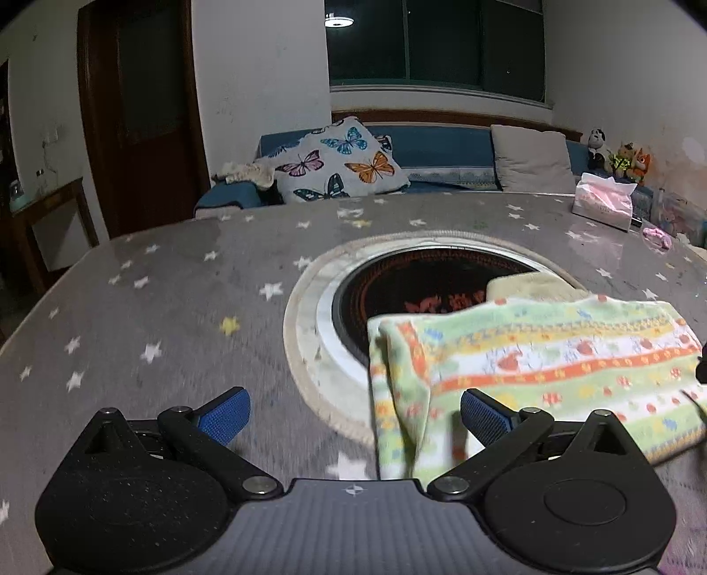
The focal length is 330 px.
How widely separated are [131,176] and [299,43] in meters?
1.400

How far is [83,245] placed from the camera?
1.767 meters

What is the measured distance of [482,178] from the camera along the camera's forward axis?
5.907ft

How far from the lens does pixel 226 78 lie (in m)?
1.426

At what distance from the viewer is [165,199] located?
6.108ft

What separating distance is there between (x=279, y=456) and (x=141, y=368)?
149mm

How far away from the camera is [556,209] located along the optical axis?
0.505 m

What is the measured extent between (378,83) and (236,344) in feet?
8.519

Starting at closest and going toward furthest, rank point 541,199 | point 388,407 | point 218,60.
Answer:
1. point 388,407
2. point 541,199
3. point 218,60

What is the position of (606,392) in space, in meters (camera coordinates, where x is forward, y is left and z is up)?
(0.154, -0.154, -0.050)

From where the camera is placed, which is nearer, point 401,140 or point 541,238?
point 541,238

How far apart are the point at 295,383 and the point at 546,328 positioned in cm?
18.5

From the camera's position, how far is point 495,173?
1.792 meters

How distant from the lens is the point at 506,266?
338 millimetres

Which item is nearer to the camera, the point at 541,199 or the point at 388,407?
the point at 388,407

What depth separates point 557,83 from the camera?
1.999 meters

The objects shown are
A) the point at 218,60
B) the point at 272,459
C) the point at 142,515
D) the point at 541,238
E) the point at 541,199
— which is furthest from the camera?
the point at 218,60

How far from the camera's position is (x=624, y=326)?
0.208m

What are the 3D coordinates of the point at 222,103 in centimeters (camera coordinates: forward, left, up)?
(151.5, 77.7, 119.8)

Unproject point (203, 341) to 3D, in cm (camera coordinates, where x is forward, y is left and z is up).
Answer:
(25.0, 12.7, -2.6)

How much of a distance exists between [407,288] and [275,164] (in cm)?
138.1

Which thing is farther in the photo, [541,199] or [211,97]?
[211,97]

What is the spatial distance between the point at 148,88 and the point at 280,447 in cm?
237.8
